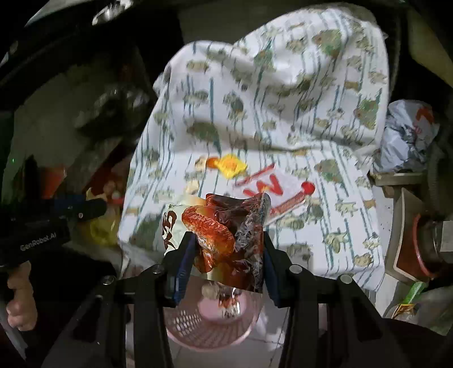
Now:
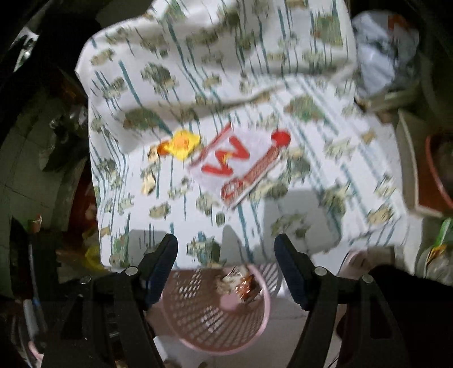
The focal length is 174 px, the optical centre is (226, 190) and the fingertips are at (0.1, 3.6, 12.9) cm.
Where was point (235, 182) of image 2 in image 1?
[269, 209]
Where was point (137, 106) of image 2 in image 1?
[208, 120]
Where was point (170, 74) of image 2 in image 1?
[243, 106]
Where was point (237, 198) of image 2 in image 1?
[268, 221]
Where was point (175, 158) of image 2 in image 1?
[221, 174]
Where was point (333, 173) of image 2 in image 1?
[337, 223]
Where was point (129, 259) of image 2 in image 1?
[154, 243]
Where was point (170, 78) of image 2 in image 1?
[242, 110]
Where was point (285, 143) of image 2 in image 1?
[309, 192]
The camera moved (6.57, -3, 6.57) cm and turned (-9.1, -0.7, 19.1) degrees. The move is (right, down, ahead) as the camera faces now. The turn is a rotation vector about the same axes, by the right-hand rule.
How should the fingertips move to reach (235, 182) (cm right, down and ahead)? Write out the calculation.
In image 1: (269, 209)
Lens distortion: small
Corrected for the turn = (269, 209) rotated by (9.1, 0.7, -19.1) degrees = (271, 166)
Shift in x = 271 - 235 = 36 px
Pixels from centre = 271 - 226 = 45 px
Depth = (focal length * move right - pixels from centre * move ahead) / shift = (174 * 6.57 - 45 * 6.57) / 36 = (1143.18 - 295.65) / 36 = 847.53 / 36 = 23.5 cm
Right of the camera = (x - centre x) * depth / focal length = (235 - 226) * 23.5 / 174 = 1.2 cm
Down from the camera = (y - centre y) * depth / focal length = (182 - 190) * 23.5 / 174 = -1.1 cm
From the fingertips = (right, down, depth) - fingertips = (1.2, -1.1, 23.5) - (0.1, 3.6, 12.9) = (1.1, -4.7, 10.6) cm
Between the fingers? no
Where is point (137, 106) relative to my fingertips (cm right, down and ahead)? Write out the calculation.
In image 1: (208, 120)
Lens distortion: too large to triangulate
Estimated depth ~ 24.0 cm
Right of the camera ~ -15.0 cm
Down from the camera ~ -14.0 cm
From the fingertips = (right, down, depth) - fingertips = (-15.0, -14.0, 24.0) - (0.1, 3.6, 12.9) = (-15.1, -17.6, 11.1) cm
Between the fingers? no
